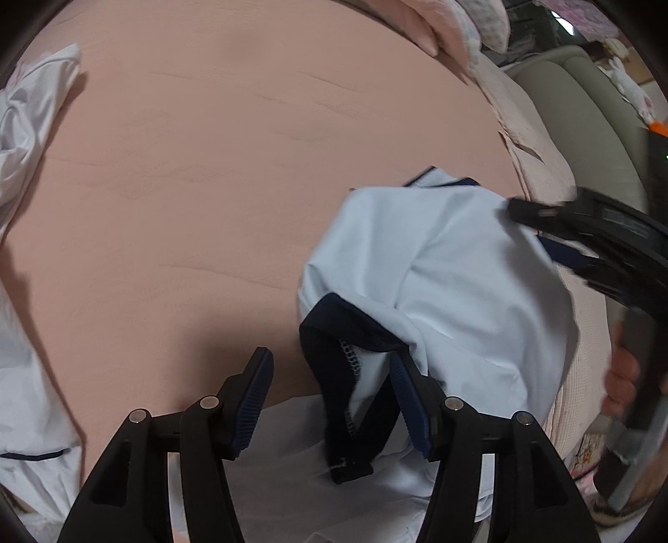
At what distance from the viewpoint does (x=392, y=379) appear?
0.368 ft

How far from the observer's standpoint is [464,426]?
0.063 metres

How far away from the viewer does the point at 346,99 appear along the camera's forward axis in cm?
20.4

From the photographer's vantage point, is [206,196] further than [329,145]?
No

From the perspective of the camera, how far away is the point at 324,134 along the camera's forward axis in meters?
0.182

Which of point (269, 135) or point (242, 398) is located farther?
point (269, 135)

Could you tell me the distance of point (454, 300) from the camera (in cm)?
14.3

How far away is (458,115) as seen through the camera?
0.318m

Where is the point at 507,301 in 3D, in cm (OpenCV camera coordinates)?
(11.3, 0.9, 13.6)

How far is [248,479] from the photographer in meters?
0.110

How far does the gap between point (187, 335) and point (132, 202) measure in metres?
0.087

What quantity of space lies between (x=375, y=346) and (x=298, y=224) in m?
0.088

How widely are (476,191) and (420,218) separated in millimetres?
55

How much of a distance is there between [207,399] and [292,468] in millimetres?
83

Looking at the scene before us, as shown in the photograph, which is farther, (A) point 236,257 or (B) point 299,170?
(B) point 299,170

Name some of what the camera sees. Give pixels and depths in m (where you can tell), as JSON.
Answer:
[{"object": "pale blue shirt", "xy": [443, 267], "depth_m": 0.146}, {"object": "pink bed", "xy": [234, 175], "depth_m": 0.146}, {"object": "grey-green sofa", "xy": [584, 125]}]

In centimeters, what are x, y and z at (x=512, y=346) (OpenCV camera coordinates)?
(12.0, 4.0, 13.6)

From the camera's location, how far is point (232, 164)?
146mm
